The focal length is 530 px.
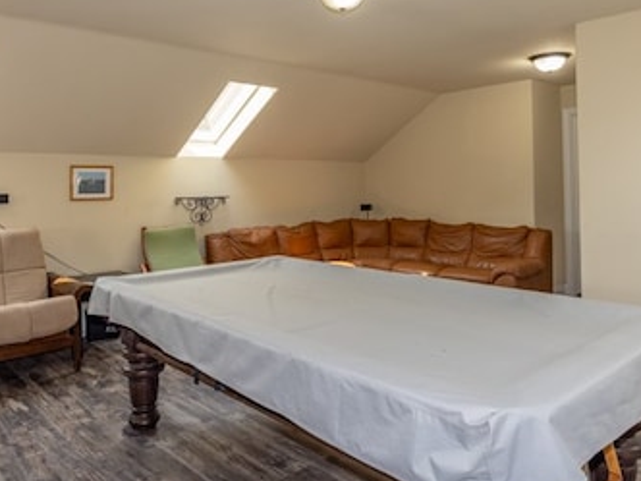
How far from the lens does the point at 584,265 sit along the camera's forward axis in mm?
3871

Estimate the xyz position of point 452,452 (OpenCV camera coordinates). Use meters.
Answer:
(0.30, 0.48, 1.28)

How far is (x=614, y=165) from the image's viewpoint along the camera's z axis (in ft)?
11.9

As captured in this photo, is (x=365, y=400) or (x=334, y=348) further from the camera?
(x=334, y=348)

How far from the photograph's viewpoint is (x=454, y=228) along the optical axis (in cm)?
611

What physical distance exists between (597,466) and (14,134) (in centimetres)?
461

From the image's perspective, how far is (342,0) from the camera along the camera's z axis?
278 centimetres

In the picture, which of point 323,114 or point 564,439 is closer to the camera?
point 564,439

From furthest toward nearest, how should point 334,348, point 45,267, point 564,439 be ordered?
point 45,267, point 334,348, point 564,439

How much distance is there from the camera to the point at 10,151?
180 inches

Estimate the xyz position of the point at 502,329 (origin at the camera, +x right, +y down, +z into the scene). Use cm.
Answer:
(68, 32, 203)

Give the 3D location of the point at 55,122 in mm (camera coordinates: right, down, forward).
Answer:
(-2256, -1019, 4450)

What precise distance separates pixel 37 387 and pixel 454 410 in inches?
136

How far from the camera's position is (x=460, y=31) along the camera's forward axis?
384cm

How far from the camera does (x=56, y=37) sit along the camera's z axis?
3699 millimetres

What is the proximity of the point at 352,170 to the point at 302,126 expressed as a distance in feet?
5.37

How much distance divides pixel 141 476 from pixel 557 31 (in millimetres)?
3928

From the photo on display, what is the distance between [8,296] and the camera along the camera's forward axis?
14.0 ft

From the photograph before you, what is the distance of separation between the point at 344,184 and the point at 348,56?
2.87 metres

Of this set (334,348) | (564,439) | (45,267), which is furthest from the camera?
(45,267)

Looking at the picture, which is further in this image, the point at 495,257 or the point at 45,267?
the point at 495,257

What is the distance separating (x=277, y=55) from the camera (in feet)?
14.6

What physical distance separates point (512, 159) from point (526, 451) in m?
5.08
